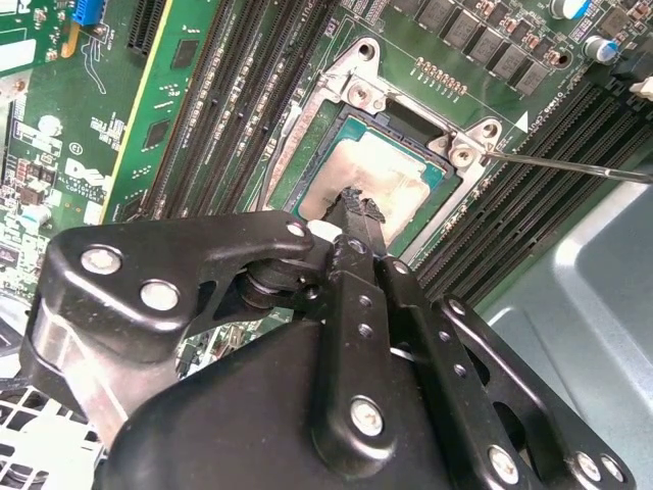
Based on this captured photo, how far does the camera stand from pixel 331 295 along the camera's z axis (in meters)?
0.093

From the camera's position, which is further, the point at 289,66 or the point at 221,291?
the point at 289,66

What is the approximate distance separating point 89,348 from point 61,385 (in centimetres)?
1.6

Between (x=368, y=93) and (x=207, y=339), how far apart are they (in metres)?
0.154

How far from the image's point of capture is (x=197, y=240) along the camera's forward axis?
0.087 metres

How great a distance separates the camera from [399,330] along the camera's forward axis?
101mm

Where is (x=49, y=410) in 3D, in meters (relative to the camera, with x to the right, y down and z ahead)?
(-0.162, 0.099, 0.236)

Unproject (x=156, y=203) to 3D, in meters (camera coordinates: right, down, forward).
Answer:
(-0.071, -0.017, 0.171)

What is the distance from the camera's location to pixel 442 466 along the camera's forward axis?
68 millimetres

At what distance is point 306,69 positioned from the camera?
0.143m

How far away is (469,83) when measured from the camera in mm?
145

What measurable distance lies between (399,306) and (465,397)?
0.032 m

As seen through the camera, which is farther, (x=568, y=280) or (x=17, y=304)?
(x=17, y=304)

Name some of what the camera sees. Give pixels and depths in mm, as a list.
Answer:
- locking lever (571, 166): 119 mm

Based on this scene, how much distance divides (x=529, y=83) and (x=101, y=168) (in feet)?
0.550

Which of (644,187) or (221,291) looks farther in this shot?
(644,187)

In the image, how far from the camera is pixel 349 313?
0.084 metres

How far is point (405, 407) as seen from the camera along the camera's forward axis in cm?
7.6
